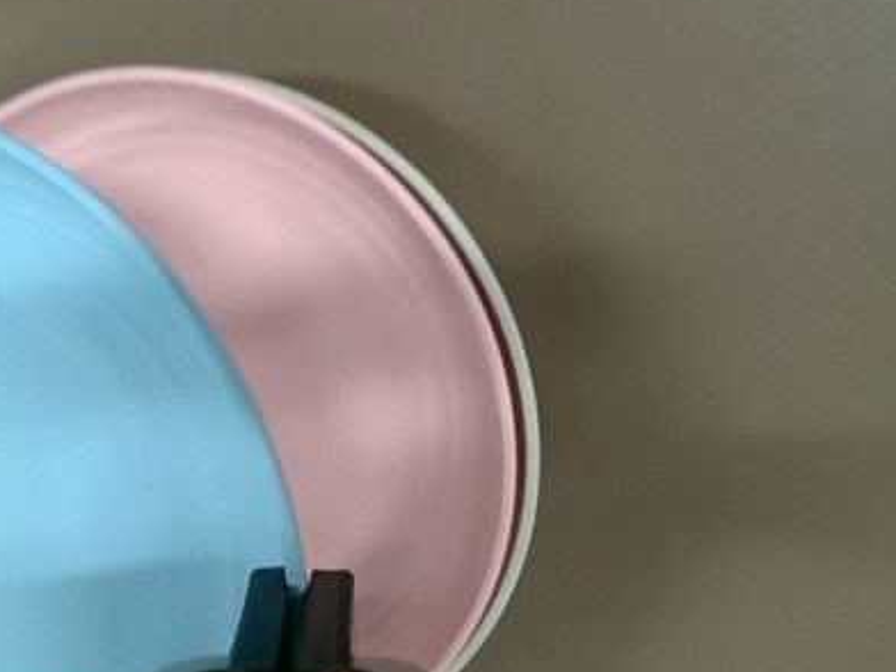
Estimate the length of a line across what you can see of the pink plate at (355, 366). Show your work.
Physical size ≈ 16.1 cm
Edges: (154, 70), (513, 586)
Apparent size = √((513 − 154)² + (586 − 70)²) = 629 px
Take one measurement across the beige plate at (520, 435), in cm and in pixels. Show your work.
Physical size ≈ 16.2 cm
Edges: (153, 67), (513, 588)
Apparent size = √((513 − 153)² + (588 − 67)²) = 633 px
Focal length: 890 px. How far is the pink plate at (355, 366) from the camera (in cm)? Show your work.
Distance from the camera = focal length × physical size ÷ apparent size = 890 × 16.1 ÷ 629 = 22.8 cm
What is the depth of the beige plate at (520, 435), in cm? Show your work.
Distance from the camera = focal length × physical size ÷ apparent size = 890 × 16.2 ÷ 633 = 22.8 cm
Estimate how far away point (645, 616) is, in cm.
23.4
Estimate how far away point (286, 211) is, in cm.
23.5
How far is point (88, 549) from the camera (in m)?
0.18
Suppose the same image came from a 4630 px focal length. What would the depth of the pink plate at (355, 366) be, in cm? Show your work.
Distance from the camera = focal length × physical size ÷ apparent size = 4630 × 16.1 ÷ 629 = 118.5 cm
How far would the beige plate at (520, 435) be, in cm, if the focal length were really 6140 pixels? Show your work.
Distance from the camera = focal length × physical size ÷ apparent size = 6140 × 16.2 ÷ 633 = 157.1 cm
